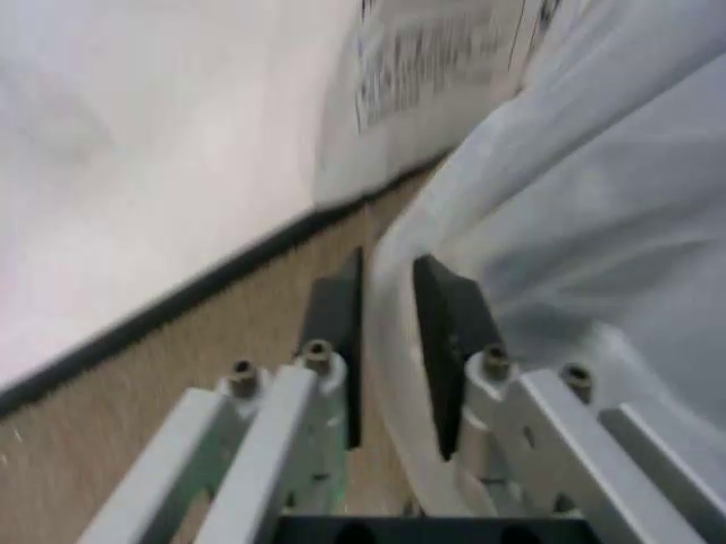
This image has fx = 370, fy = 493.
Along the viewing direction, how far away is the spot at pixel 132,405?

52cm.

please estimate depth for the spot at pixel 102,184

33cm.

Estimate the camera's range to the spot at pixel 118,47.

26cm.

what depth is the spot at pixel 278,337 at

55cm.

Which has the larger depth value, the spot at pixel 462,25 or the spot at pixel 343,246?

The spot at pixel 343,246.

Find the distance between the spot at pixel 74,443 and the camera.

51cm.

